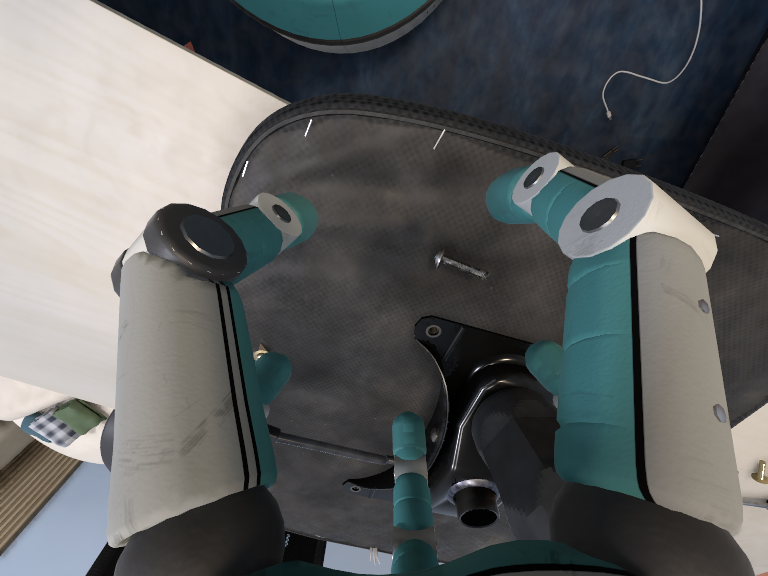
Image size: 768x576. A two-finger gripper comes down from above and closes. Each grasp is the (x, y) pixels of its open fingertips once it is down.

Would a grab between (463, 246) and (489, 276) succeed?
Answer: No

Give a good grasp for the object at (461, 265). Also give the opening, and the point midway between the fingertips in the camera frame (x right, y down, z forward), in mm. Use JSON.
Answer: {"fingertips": [[450, 277], [464, 240]], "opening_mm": 28, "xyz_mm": [50, -19, 212]}

